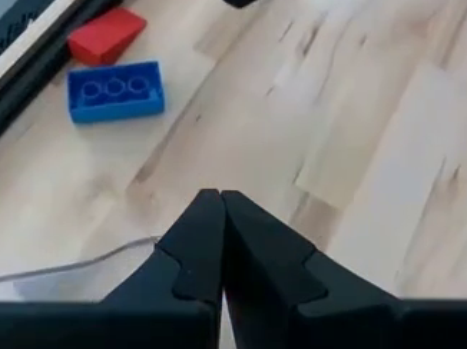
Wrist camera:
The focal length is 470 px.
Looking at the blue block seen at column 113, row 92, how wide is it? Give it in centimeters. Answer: 3.8 centimeters.
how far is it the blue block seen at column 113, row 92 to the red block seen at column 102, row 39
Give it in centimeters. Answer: 4.2 centimeters.
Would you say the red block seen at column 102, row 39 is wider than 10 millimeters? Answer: Yes.
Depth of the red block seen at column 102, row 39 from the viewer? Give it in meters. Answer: 0.336 meters.
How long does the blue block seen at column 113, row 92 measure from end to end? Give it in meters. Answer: 0.066 meters.
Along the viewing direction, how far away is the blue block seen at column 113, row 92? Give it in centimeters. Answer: 32.6 centimeters.
